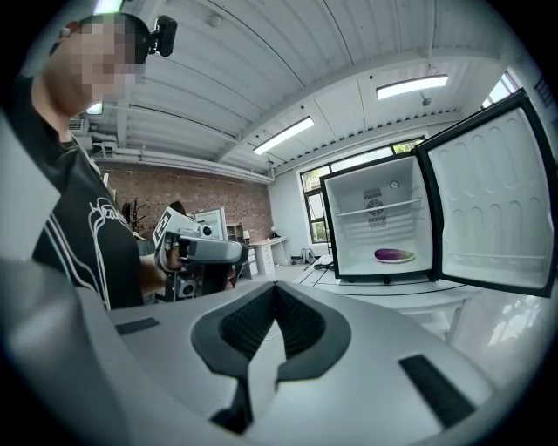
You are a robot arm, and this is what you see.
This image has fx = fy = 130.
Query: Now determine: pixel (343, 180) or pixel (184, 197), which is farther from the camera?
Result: pixel (184, 197)
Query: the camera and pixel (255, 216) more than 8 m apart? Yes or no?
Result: No.
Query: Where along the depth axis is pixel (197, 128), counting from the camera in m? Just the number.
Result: 1.77
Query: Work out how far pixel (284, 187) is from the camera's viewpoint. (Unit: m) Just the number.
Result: 3.91
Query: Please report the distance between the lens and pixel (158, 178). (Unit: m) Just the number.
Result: 1.84
